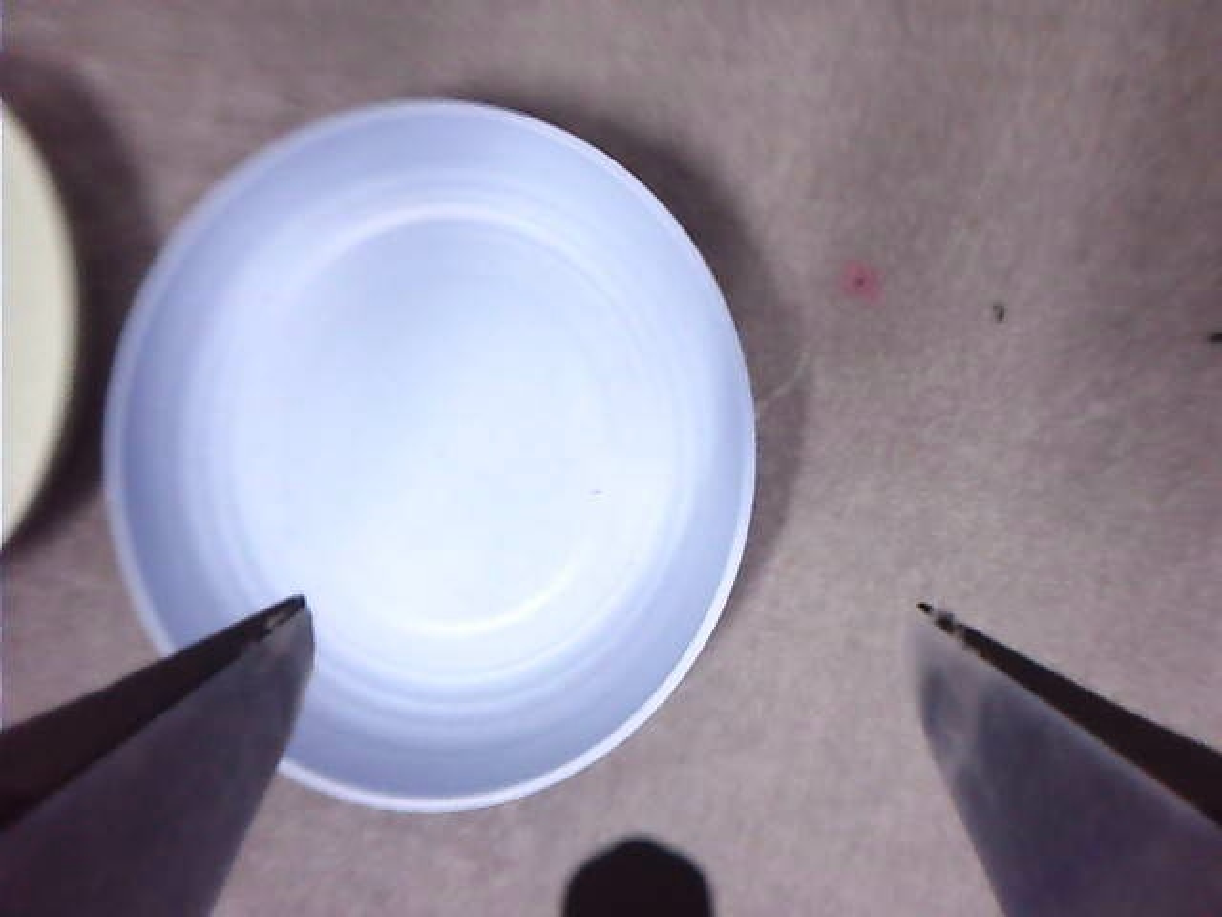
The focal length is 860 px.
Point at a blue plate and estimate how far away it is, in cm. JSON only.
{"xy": [430, 449], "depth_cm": 27.4}
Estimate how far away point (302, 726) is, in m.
0.257
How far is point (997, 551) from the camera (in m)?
0.237
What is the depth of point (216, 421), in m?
0.283
